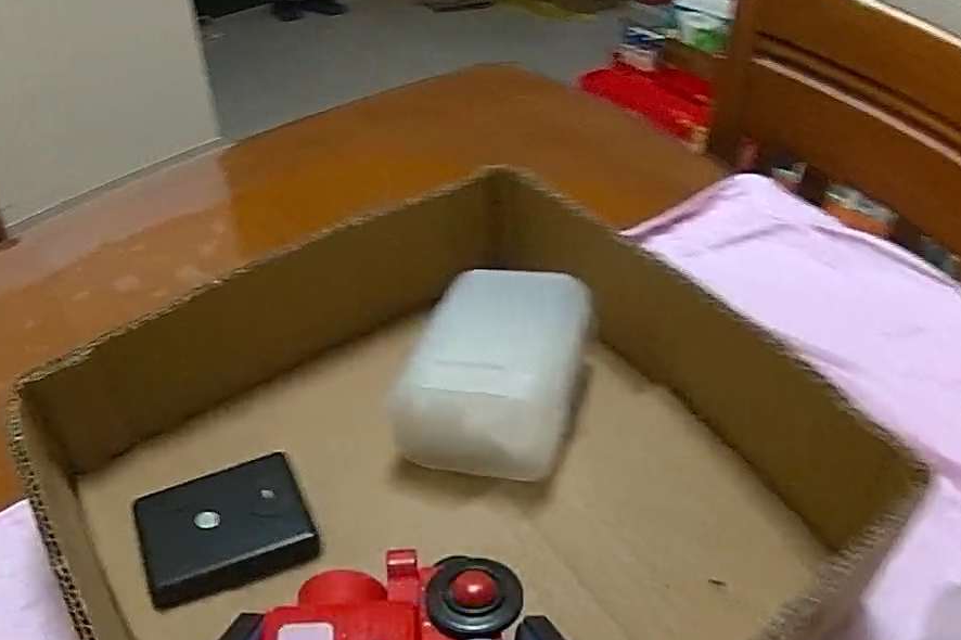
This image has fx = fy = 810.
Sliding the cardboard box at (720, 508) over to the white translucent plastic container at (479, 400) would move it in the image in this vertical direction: up.
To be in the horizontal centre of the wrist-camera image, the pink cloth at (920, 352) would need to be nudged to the left.
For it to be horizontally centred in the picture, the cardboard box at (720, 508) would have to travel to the left.
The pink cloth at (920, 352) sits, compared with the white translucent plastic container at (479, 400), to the right in the photo.
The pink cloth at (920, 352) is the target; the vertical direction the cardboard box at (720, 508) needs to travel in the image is up.
